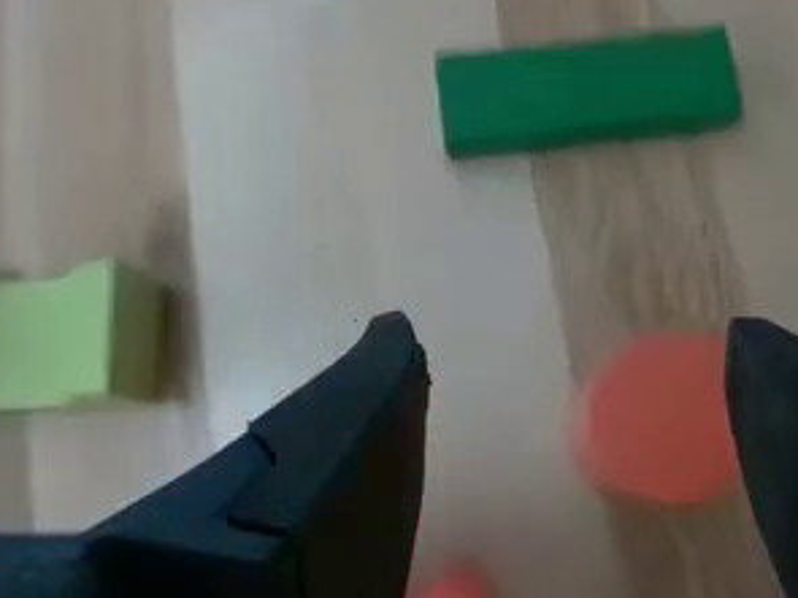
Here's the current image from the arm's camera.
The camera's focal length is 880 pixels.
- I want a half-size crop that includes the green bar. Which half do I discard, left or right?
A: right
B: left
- B
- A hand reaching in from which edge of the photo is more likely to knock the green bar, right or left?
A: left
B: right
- B
